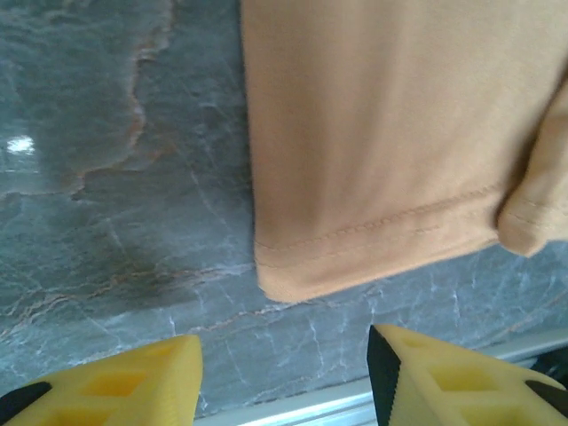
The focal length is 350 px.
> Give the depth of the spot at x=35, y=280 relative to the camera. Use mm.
About 85 millimeters.
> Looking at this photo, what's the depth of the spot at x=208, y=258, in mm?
About 99 millimeters.
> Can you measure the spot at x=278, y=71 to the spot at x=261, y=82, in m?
About 0.004 meters.
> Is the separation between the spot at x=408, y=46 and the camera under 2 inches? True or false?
False.
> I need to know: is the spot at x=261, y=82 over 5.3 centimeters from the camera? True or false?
True.
